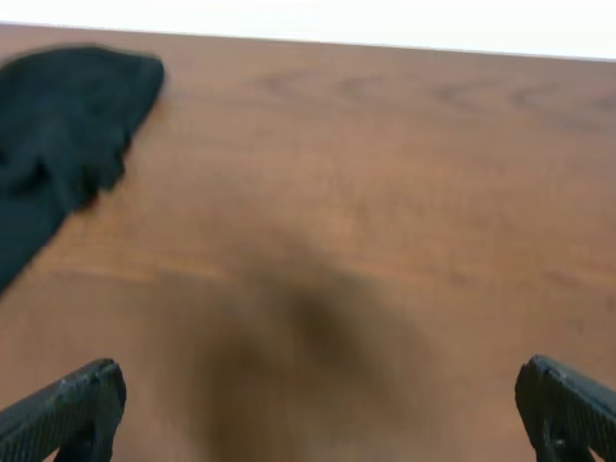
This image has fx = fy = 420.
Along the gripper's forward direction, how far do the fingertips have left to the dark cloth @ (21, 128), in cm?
about 27.6 cm
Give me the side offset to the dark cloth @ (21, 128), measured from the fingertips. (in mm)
left by 252 mm
